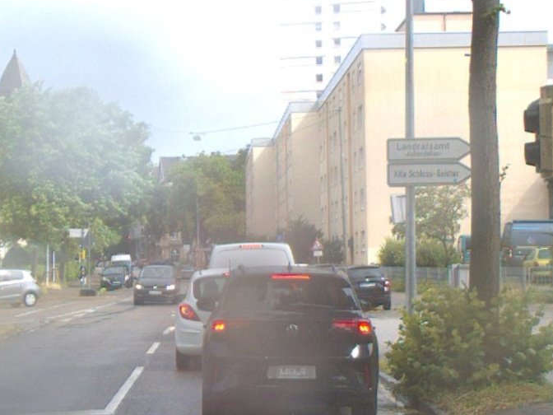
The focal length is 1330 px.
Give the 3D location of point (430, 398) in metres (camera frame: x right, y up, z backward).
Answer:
(1.72, -2.03, -14.82)

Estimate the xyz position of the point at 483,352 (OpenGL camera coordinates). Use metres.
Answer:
(2.31, -1.55, -14.87)

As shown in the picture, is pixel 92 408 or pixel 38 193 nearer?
pixel 92 408

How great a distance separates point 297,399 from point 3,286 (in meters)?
39.7

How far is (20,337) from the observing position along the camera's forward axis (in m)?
30.9

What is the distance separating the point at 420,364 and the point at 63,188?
55.9 meters

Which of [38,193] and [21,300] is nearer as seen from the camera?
[21,300]

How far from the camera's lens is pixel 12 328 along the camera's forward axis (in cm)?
3197

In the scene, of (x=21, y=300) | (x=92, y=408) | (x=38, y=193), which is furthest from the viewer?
(x=38, y=193)

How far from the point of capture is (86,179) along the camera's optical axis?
71003 mm

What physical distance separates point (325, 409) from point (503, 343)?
3.09m

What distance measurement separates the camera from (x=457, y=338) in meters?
15.0

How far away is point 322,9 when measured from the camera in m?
21.3

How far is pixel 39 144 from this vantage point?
69945mm

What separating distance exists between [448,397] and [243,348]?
2.02 meters

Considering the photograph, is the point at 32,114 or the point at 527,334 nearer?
the point at 527,334

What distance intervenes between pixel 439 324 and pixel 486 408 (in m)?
1.84

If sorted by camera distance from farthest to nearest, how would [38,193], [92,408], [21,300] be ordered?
[38,193] > [21,300] > [92,408]

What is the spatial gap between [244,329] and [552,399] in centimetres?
347

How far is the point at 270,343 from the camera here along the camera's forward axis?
42.1 feet

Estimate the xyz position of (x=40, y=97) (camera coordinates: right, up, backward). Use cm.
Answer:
(-1243, 552, -7006)

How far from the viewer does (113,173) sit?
7132 centimetres

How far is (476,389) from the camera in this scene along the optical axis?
48.1 feet
